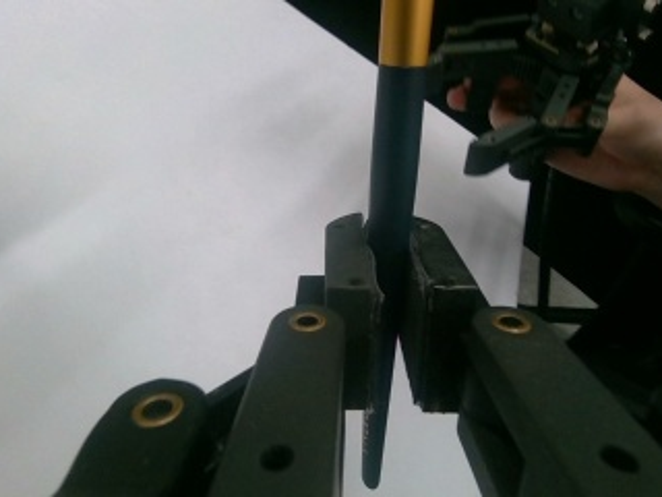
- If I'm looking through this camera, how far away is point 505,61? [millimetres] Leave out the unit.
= 280
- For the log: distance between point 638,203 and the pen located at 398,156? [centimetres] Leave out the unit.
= 37.4
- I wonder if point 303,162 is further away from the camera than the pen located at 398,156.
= yes
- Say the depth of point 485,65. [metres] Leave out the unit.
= 0.282
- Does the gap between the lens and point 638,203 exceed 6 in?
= yes
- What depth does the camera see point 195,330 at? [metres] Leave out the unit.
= 0.216
